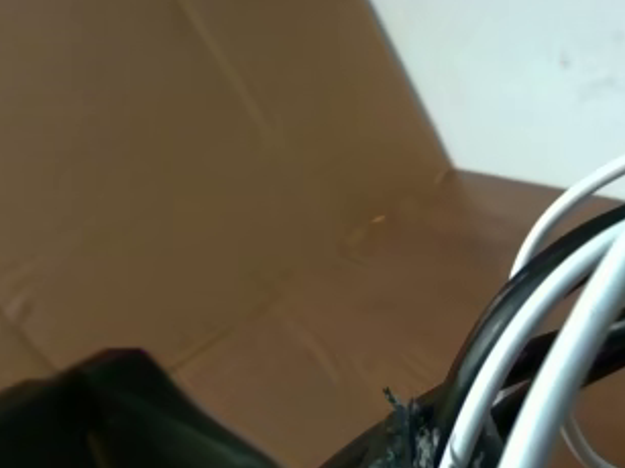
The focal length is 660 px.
Relative to the camera, the spot at x=229, y=143 sits at a depth of 35.4 in.
The 3D distance between the spot at x=233, y=220 and the spot at x=167, y=310 comes to 5.7 in.
Out of the spot at x=233, y=220 and the spot at x=477, y=434, the one further from the camera is the spot at x=233, y=220.
